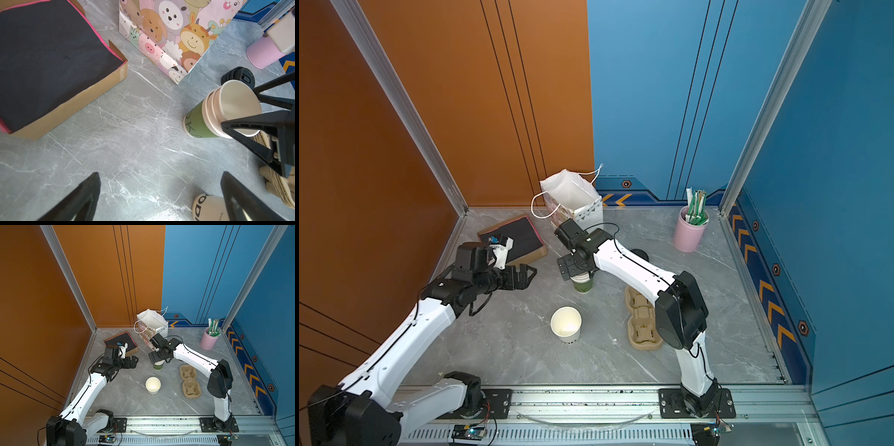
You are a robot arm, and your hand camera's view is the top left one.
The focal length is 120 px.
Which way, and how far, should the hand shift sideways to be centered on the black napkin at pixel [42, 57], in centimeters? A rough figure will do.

left by 21

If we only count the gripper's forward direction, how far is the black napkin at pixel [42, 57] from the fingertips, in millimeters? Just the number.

170

